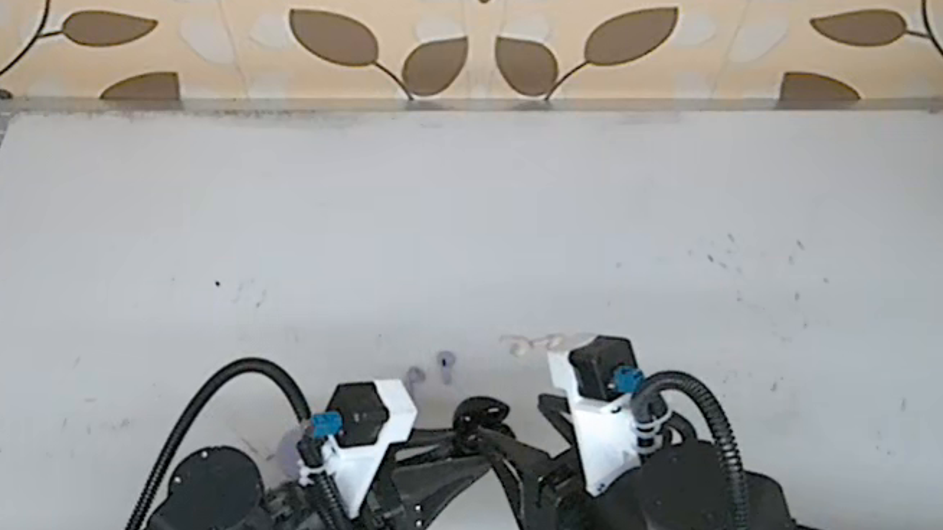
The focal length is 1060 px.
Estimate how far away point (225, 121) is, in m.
1.221
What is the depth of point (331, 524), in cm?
68.9
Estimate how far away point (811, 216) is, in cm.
114.1
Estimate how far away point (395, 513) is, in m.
0.682
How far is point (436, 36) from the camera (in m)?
1.184
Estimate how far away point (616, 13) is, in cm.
116.2
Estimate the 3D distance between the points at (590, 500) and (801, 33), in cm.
73.5
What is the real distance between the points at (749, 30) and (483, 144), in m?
0.323
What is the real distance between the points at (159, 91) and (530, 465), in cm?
76.3
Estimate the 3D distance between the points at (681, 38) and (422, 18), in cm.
29.1
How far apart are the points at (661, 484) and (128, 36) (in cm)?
85.7
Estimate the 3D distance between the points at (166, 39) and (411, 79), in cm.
28.2
